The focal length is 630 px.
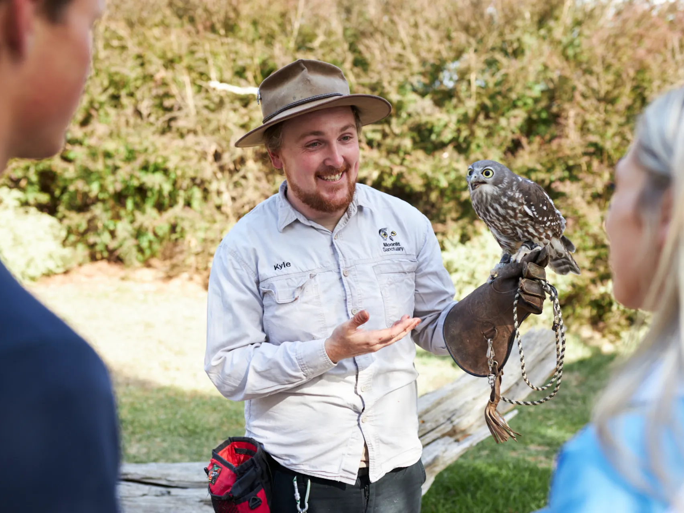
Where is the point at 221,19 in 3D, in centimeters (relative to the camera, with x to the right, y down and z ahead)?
(-175, -343, 910)

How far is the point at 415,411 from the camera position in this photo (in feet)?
8.02

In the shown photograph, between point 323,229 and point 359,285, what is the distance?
261 mm

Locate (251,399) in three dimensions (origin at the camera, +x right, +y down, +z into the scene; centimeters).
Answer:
(-34, 54, 235)

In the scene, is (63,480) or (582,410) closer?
(63,480)

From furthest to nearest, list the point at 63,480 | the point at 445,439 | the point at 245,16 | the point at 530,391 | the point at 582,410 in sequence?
the point at 245,16, the point at 582,410, the point at 530,391, the point at 445,439, the point at 63,480

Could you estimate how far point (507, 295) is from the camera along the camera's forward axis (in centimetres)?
237

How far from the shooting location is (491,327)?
7.95ft

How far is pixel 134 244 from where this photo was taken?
9563 millimetres

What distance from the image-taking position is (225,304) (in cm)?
230

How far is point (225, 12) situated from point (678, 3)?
19.3 feet

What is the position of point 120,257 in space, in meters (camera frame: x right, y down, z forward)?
(-3.49, 0.02, 9.92)

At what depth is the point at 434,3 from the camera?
8.03 meters

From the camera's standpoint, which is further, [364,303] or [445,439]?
[445,439]

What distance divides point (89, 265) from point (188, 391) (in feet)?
14.5

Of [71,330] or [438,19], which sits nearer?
[71,330]

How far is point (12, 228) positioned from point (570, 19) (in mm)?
8169

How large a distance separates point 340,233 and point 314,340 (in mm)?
433

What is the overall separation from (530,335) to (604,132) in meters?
3.66

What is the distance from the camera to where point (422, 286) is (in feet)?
8.46

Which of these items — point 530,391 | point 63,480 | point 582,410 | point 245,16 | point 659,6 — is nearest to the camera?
point 63,480

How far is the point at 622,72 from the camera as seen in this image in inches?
281

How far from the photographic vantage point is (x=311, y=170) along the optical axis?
2.41 m
